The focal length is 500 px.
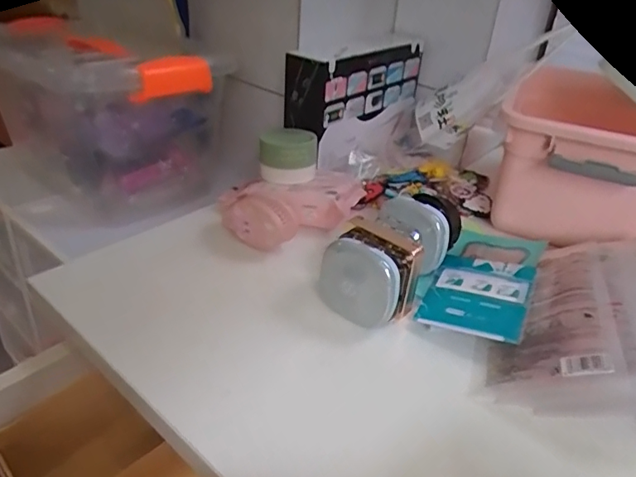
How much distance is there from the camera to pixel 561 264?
1.567ft

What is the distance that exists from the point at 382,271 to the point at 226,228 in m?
0.203

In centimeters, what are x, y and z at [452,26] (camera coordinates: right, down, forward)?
(21.3, -33.5, 79.6)

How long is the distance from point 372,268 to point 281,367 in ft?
0.375

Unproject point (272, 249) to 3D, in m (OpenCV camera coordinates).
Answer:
(-0.046, 0.012, 0.518)

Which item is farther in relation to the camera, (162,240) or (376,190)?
(376,190)

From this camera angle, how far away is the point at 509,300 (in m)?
0.455

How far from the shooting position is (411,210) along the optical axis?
1.595ft

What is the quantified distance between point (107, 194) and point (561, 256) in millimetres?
517

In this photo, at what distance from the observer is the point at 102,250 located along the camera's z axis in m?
0.519

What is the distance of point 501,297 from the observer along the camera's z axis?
0.458m

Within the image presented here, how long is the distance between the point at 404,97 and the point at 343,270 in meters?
0.377

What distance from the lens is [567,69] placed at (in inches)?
26.15

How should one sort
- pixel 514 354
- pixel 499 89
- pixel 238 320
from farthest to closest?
pixel 499 89 → pixel 238 320 → pixel 514 354

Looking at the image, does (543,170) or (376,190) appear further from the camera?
(376,190)

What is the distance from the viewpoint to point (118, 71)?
1.869 ft

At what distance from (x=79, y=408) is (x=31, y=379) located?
0.071 m

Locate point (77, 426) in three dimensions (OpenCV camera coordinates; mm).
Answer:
(-235, 184, 493)

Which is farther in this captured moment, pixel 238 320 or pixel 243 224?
pixel 243 224

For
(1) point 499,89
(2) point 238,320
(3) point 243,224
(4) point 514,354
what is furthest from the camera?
(1) point 499,89

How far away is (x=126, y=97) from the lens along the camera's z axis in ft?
1.761

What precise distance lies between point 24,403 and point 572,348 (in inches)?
17.96

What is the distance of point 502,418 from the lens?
0.369 m
